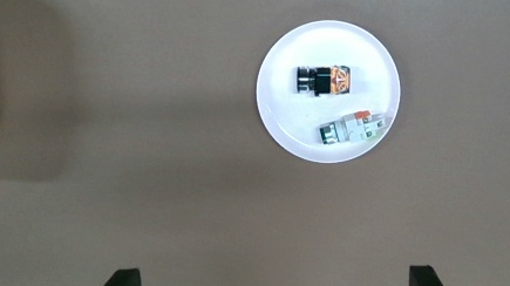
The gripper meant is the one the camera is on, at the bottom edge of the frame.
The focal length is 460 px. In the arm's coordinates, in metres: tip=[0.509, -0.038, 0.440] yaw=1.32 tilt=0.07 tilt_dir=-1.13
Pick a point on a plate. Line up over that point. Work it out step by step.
Plate: pixel (293, 115)
Going straight down, the gripper lands at: (310, 103)
Gap right in the picture ≈ -0.023 m
Gap up in the picture ≈ -0.016 m
Picture right, in the arm's axes = (cos(yaw), sin(yaw)) = (cos(1.32), sin(1.32)) = (0.248, 0.969)
Picture up, in the arm's axes = (-sin(yaw), cos(yaw)) = (-0.969, 0.248)
Move = gap right * picture right + gap up * picture up = -0.023 * (0.248, 0.969) + (-0.016) * (-0.969, 0.248) = (0.010, -0.026) m
New position = tip + move = (0.509, -0.038) + (0.010, -0.026) = (0.519, -0.064) m
Distance to move = sqrt(0.010^2 + (-0.026)^2) = 0.028 m
Lined up before the move (within 0.02 m)? 0.028 >= 0.02, so no
